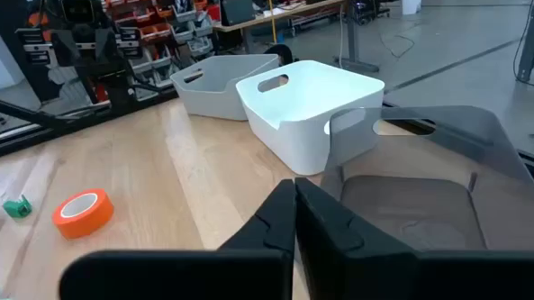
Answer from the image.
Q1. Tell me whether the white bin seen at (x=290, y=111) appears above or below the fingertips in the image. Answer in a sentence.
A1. The white bin seen at (x=290, y=111) appears above the fingertips in the image.

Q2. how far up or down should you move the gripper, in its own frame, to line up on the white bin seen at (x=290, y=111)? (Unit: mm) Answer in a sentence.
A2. In the gripper's frame, the vertical correction needed to align with the white bin seen at (x=290, y=111) is 78 mm down.

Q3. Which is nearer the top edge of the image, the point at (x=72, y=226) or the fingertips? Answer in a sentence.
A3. The fingertips are nearer the top of the image than the point at (x=72, y=226).

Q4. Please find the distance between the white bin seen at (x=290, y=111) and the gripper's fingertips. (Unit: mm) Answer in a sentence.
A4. The white bin seen at (x=290, y=111) is 405 mm away.

